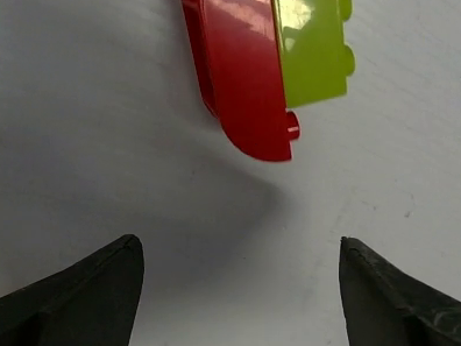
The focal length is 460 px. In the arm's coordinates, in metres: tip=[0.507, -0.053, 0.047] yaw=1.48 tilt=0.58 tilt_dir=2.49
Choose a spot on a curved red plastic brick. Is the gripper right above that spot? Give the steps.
Curved red plastic brick: pixel (235, 47)
Where the gripper would land: (217, 212)
Offset right in the picture ≈ -0.002 m
Offset up in the picture ≈ 0.063 m
Picture right, in the arm's axes = (cos(yaw), sin(yaw)) = (cos(1.48), sin(1.48)) = (0.091, 0.996)
Picture up, in the arm's axes = (-sin(yaw), cos(yaw)) = (-0.996, 0.091)
Move = offset right × picture right + offset up × picture up = -0.002 × (0.091, 0.996) + 0.063 × (-0.996, 0.091) = (-0.063, 0.004) m
Target = tip + move = (0.507, -0.053) + (-0.063, 0.004) = (0.444, -0.049) m
Length of the move = √((-0.063)² + 0.004²) = 0.063 m
Lined up (within 0.02 m)? 0.063 ≥ 0.02, so no
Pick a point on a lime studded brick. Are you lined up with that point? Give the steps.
Lime studded brick: pixel (313, 39)
Where the gripper would land: (217, 212)
Offset right in the picture ≈ 0.021 m
Offset up in the picture ≈ 0.064 m
Picture right, in the arm's axes = (cos(yaw), sin(yaw)) = (cos(1.48), sin(1.48)) = (0.091, 0.996)
Picture up, in the arm's axes = (-sin(yaw), cos(yaw)) = (-0.996, 0.091)
Move = offset right × picture right + offset up × picture up = 0.021 × (0.091, 0.996) + 0.064 × (-0.996, 0.091) = (-0.062, 0.027) m
Target = tip + move = (0.507, -0.053) + (-0.062, 0.027) = (0.445, -0.026) m
Length of the move = √((-0.062)² + 0.027²) = 0.068 m
Lined up (within 0.02 m)? 0.068 ≥ 0.02, so no
